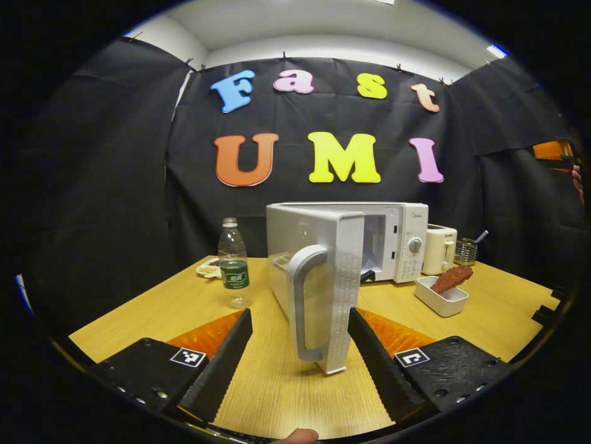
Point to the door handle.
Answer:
(301, 302)

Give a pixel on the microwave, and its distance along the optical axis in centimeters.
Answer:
[400, 237], 44.2 centimeters

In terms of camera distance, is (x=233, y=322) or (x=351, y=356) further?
(x=351, y=356)

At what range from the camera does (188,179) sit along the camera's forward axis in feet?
2.854

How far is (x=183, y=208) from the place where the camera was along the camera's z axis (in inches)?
34.86

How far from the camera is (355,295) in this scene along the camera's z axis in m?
0.162

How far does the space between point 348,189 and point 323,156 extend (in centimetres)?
21.0

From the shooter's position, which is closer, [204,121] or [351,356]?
[351,356]

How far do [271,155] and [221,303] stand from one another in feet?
2.456

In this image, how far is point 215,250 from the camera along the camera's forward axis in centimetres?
91.9

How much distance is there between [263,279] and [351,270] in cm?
45.3

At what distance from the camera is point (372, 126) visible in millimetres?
867

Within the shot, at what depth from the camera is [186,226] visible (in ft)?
2.928

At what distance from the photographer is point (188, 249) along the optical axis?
0.902 meters

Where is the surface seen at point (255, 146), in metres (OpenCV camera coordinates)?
(-0.196, -0.415, 0.879)

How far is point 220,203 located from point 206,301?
1.921ft

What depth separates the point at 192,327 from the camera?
292 mm

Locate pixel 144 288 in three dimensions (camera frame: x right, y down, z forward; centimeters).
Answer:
(-72.2, 35.3, 67.9)

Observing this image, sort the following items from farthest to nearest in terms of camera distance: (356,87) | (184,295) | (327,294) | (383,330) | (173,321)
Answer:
(356,87)
(184,295)
(173,321)
(327,294)
(383,330)
